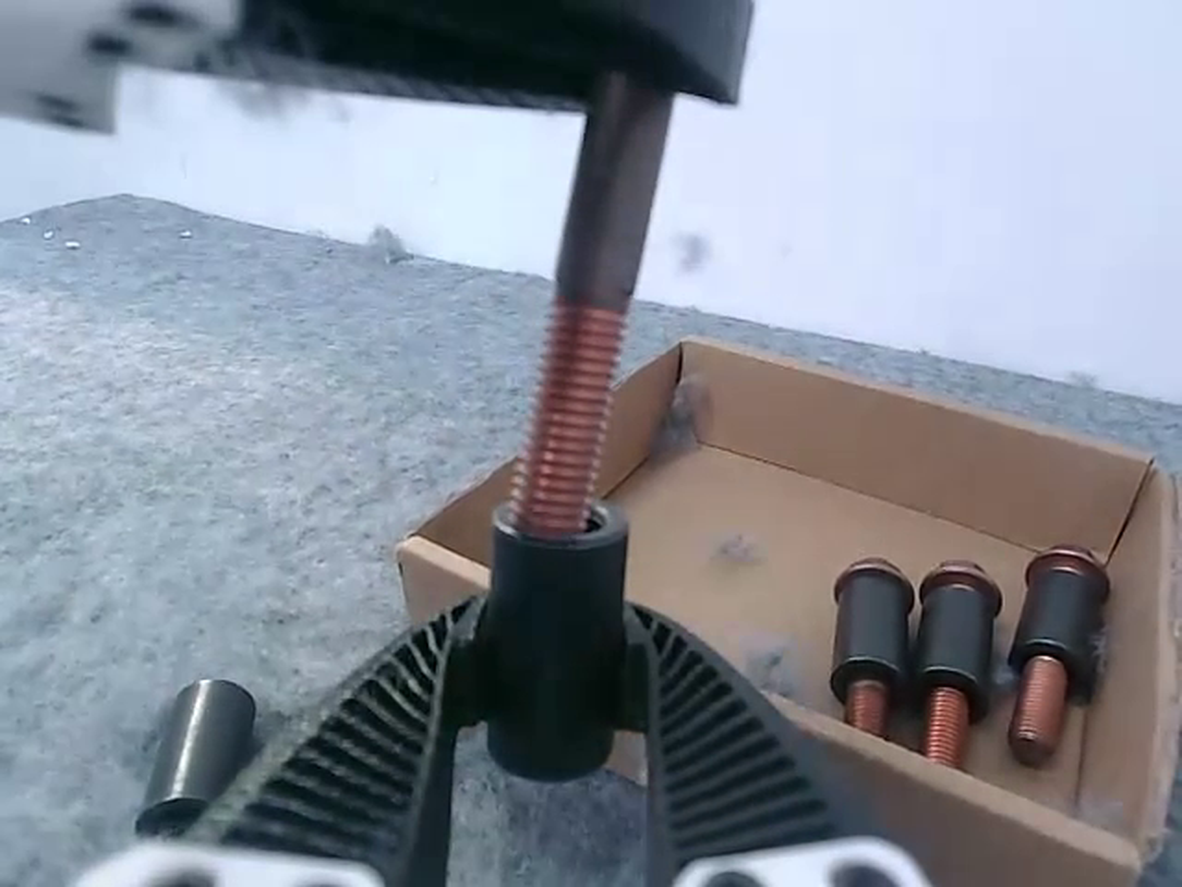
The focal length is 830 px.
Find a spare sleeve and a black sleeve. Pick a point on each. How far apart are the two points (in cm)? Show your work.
Spare sleeve: at (192, 751), depth ≈ 17.9 cm
Black sleeve: at (558, 594), depth ≈ 10.6 cm
Difference across the image ≈ 9.5 cm
Depth difference = 17.9 − 10.6 = 7.3 cm
Distance = √(difference across the image² + depth difference²) = √(9.5² + 7.3²) = 12.0 cm
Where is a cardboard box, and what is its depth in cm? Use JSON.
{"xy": [922, 455], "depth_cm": 26.7}
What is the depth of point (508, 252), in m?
0.479
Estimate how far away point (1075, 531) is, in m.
0.252
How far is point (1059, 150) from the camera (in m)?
0.337
